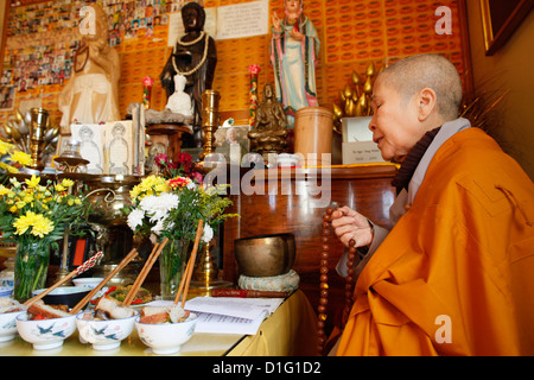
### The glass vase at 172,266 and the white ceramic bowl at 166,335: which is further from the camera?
glass vase

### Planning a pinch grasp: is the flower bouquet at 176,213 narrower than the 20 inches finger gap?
Yes

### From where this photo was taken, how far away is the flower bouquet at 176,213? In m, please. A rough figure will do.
1.09

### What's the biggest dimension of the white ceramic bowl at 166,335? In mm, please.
87

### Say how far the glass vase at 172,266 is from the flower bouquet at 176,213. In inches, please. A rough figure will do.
5

